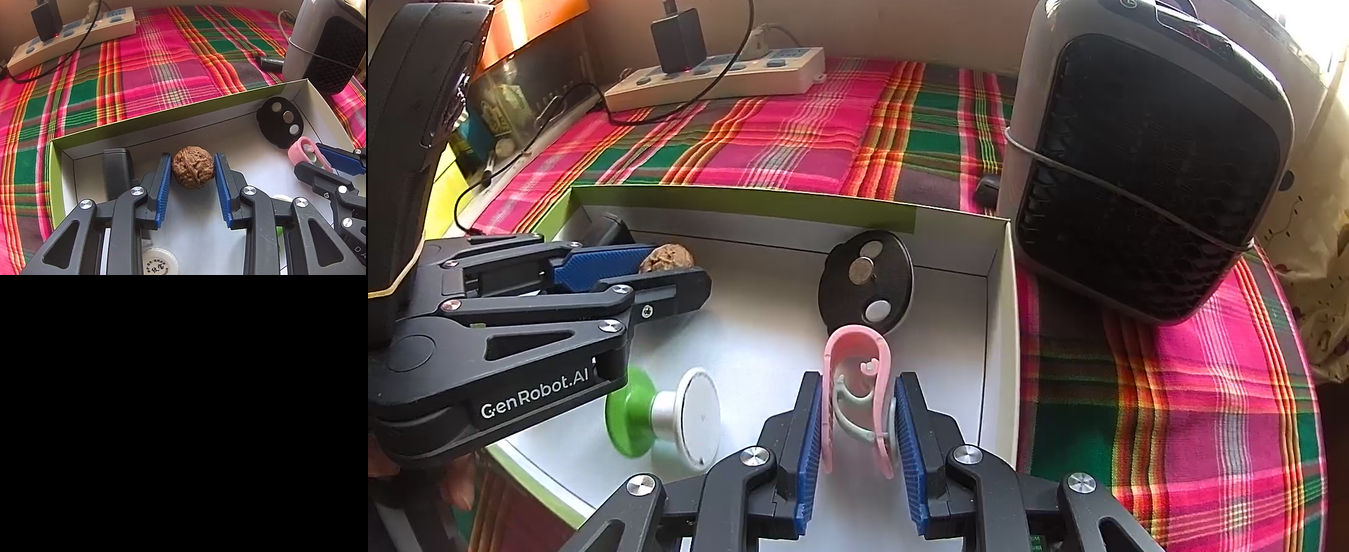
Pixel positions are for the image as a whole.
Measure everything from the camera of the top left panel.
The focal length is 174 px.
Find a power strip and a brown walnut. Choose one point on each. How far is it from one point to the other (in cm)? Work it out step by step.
Power strip: pixel (75, 37), depth ~ 19.8 cm
Brown walnut: pixel (193, 167), depth ~ 10.5 cm
Offset across the image ~ 23.1 cm
Depth offset = 19.8 - 10.5 = 9.3 cm
Distance = sqrt(offset across the image**2 + depth offset**2) = sqrt(23.1**2 + 9.3**2) = 24.9 cm
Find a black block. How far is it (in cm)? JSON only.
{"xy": [117, 172], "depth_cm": 9.4}
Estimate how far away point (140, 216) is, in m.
0.065
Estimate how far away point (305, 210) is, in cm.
5.8
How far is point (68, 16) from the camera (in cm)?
25.1
